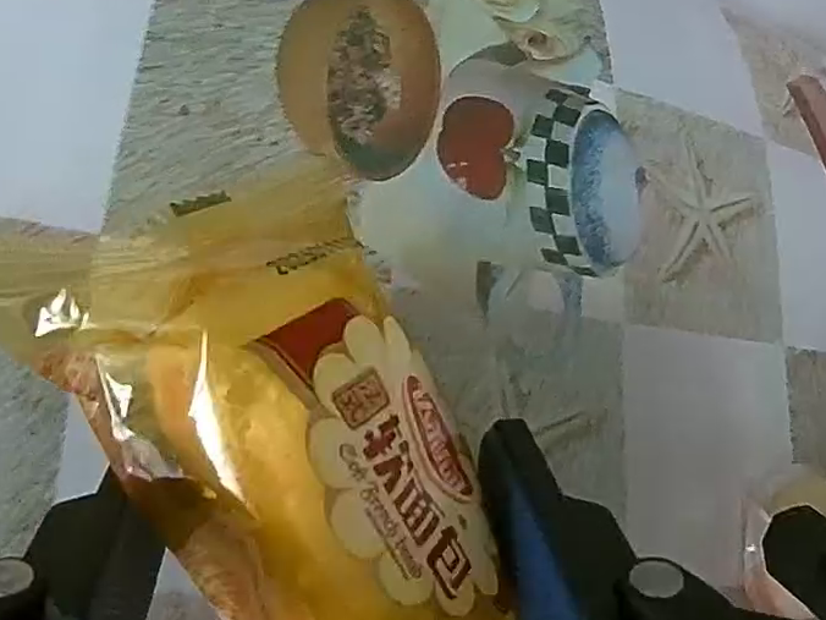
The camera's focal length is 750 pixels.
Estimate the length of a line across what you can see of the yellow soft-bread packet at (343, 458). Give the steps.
True size ≈ 4.1 cm
Edges: (190, 574), (435, 389)
Size in the image = sqrt((435 - 190)^2 + (574 - 389)^2) = 307 px
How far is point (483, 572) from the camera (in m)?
0.092
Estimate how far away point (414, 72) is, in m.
0.176
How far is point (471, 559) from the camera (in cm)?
9.2
